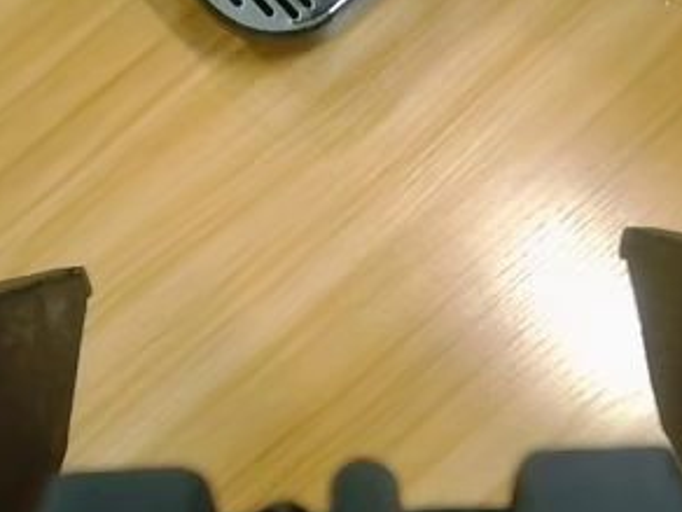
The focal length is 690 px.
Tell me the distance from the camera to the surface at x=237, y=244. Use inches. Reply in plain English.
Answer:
10.2 inches or so.
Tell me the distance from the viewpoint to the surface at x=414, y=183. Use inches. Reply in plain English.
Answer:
The camera is 10.5 inches from the surface at x=414, y=183.
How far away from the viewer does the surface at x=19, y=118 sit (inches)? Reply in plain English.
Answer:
Its depth is about 10.3 inches.
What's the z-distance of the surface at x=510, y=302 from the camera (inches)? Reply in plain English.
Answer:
About 10.4 inches from the camera.
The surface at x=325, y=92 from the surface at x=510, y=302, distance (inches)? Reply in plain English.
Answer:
approx 4.2 inches
